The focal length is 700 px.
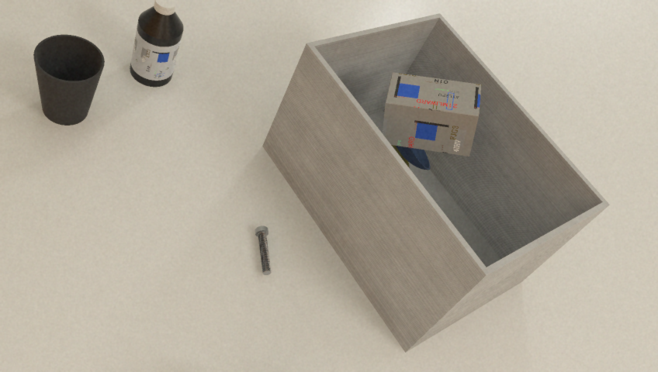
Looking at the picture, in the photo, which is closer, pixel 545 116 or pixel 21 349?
pixel 21 349

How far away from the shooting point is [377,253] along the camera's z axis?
0.940m

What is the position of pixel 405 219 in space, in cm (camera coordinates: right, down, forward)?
(9.5, 4.2, 87.4)

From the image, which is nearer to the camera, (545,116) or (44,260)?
(44,260)

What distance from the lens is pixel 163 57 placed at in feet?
3.406

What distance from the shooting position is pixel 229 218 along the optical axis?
98.8 centimetres

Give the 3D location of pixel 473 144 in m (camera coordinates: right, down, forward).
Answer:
(0.225, -0.064, 1.088)

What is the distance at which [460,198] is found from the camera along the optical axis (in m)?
1.144

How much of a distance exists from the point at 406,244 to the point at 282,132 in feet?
0.885

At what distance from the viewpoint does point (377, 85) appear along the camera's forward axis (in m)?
1.132

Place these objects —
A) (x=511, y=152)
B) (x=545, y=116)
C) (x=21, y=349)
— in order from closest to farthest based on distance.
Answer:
(x=21, y=349)
(x=511, y=152)
(x=545, y=116)

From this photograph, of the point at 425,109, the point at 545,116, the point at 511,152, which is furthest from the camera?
the point at 545,116

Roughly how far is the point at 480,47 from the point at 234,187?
0.685 metres

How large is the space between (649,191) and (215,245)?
2.883 ft

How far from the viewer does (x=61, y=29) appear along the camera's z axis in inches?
42.88

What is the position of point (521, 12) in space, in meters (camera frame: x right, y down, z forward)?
(0.437, -0.395, 1.589)

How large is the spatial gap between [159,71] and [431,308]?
21.04 inches

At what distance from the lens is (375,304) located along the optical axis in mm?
979

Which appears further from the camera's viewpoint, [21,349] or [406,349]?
[406,349]

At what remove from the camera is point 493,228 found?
1.108 m

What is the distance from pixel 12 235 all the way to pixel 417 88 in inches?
21.76

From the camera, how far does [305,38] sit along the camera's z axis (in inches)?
50.22

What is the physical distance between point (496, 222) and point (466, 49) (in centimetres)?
27.3
